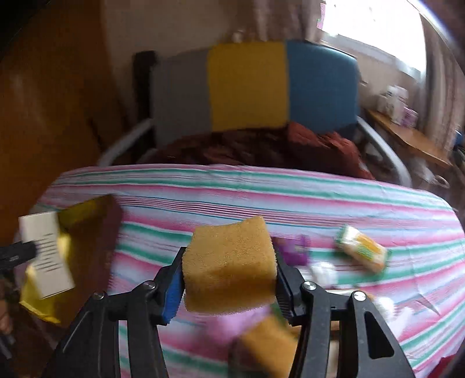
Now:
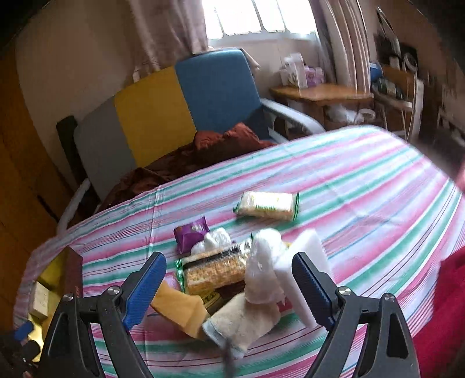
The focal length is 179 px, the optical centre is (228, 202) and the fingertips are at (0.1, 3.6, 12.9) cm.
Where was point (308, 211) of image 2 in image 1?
[389, 271]
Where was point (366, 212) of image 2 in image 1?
[423, 292]
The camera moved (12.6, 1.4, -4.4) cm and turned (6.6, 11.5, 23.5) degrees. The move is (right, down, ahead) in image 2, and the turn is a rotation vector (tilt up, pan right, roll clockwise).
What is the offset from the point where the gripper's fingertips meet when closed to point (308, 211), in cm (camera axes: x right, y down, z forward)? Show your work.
Match in image 1: (389, 271)
Lens distortion: too large to triangulate
Estimated depth ≈ 27.9 cm
Right of the camera ≈ 13.5 cm
Down from the camera ≈ 1.5 cm
From the fingertips = (right, down, depth) - fingertips = (13.5, 1.5, 27.9) - (0.1, 3.6, 12.9) = (13.4, -2.1, 15.0) cm
Between the fingers? no
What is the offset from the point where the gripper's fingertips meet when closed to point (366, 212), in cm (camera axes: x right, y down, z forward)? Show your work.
Match in image 1: (423, 292)
Lens distortion: too large to triangulate
Estimated depth ≈ 23.7 cm
Right of the camera ≈ 23.3 cm
Down from the camera ≈ 1.7 cm
From the fingertips = (right, down, depth) - fingertips = (23.3, 1.7, 23.7) - (0.1, 3.6, 12.9) = (23.2, -1.9, 10.8) cm
Between the fingers? no
